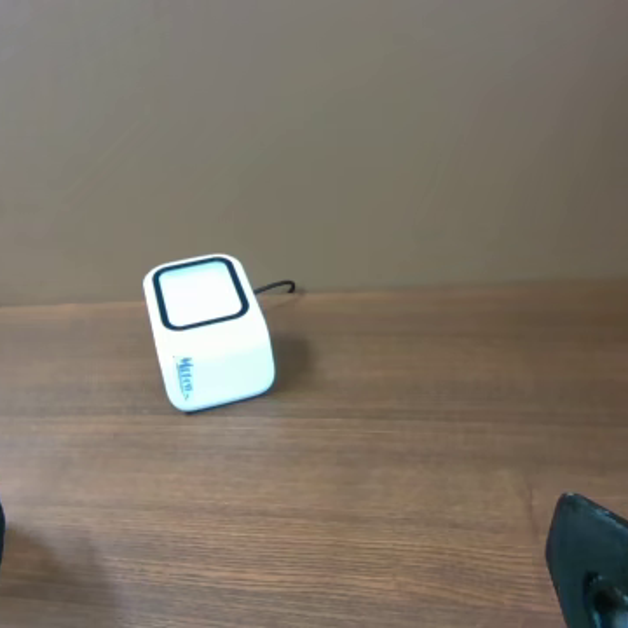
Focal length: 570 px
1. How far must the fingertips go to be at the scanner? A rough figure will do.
roughly 0.35 m
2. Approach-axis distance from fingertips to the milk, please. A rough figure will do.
no milk visible
